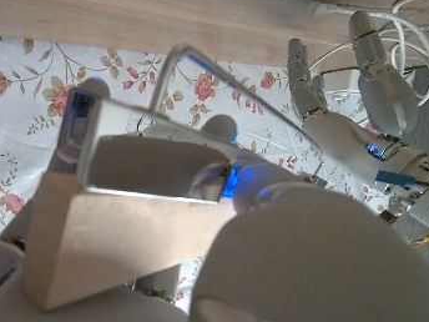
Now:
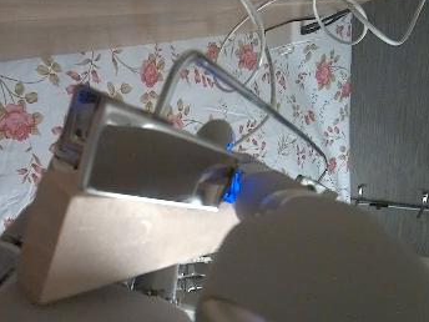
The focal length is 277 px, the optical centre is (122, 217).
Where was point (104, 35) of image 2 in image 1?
[169, 39]
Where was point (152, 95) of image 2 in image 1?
[202, 109]
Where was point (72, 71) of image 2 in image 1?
[132, 69]
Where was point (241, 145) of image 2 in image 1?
hidden
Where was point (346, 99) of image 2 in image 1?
hidden
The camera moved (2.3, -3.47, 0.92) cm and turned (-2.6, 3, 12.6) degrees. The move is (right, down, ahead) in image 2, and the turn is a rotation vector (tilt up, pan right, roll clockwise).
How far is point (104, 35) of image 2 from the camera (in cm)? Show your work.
In image 1: (169, 39)
Lens distortion: small, but non-square pixels can throw off triangulation
Depth by eye ≈ 43.3 cm
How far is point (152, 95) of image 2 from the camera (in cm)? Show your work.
In image 1: (202, 109)
Lens distortion: small, but non-square pixels can throw off triangulation
Depth by eye ≈ 58.7 cm
